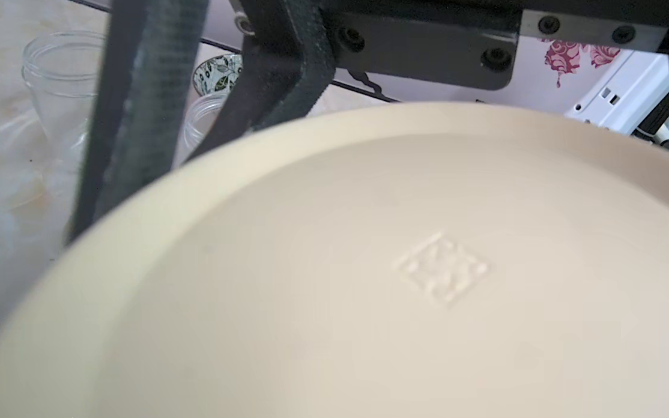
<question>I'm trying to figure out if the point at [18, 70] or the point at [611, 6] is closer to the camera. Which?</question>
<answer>the point at [611, 6]</answer>
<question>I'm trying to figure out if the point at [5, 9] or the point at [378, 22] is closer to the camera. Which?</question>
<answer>the point at [378, 22]</answer>
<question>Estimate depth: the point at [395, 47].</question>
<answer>~3.9 in</answer>
